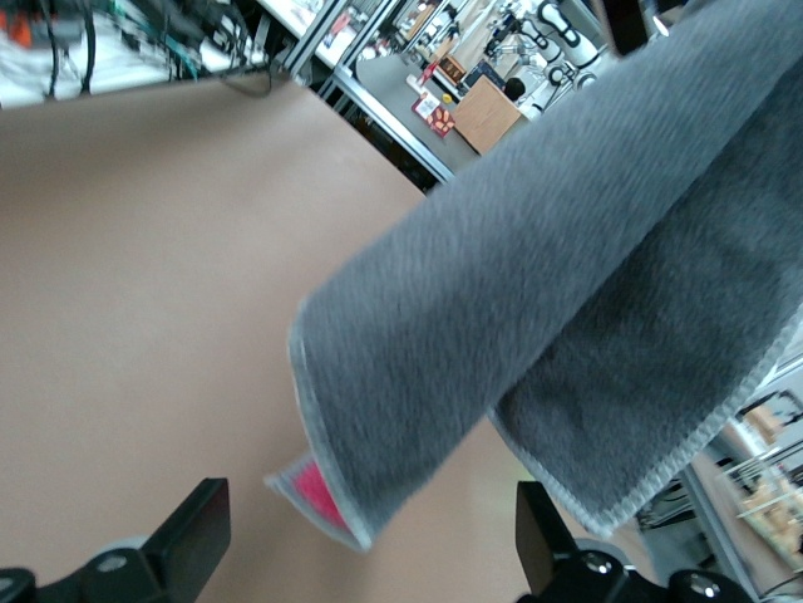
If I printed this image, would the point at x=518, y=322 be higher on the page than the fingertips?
Yes.
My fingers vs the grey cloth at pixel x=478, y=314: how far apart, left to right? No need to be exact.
31 mm to the right.
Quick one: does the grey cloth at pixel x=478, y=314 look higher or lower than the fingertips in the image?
Higher.
